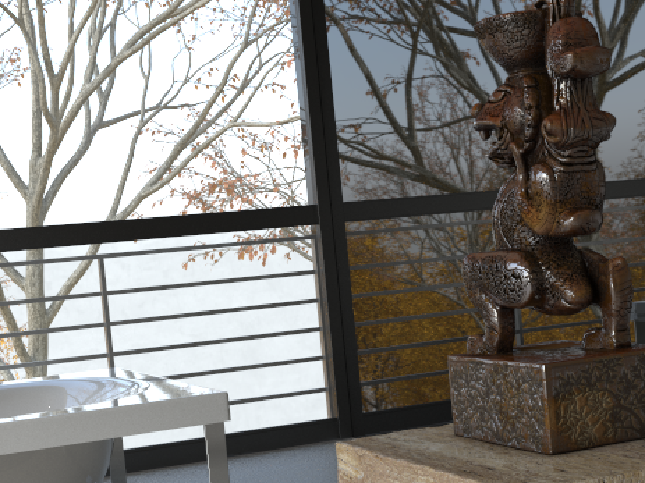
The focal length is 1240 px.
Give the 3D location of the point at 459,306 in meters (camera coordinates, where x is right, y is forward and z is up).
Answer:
(0.51, 4.60, -0.25)

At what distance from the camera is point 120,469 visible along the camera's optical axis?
4644 mm

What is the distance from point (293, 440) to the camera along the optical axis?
5551 millimetres

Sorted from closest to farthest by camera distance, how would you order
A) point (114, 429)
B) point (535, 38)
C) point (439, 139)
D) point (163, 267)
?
point (535, 38) < point (114, 429) < point (439, 139) < point (163, 267)

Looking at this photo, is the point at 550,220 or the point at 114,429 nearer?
the point at 550,220

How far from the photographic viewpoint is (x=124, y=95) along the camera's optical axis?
7.23 meters

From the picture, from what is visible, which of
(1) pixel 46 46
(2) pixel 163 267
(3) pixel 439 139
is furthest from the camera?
(1) pixel 46 46

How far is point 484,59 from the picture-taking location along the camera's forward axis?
4.29 meters

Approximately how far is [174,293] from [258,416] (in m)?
0.89

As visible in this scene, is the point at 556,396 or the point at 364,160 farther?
the point at 364,160

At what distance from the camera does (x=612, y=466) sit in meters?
0.89

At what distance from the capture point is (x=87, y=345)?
6903 mm

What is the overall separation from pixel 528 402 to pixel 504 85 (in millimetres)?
272

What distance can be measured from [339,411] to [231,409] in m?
1.74

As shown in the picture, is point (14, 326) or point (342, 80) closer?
point (342, 80)

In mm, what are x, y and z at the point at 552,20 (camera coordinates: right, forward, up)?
(186, 1006, 179)

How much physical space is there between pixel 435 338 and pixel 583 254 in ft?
12.4

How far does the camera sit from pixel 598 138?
996mm

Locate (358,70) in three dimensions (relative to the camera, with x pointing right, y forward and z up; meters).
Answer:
(0.15, 5.25, 0.72)

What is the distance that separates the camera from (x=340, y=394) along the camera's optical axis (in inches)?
221

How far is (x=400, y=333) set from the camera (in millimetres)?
5085

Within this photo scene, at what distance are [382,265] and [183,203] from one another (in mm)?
2363

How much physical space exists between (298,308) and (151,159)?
4.23 ft
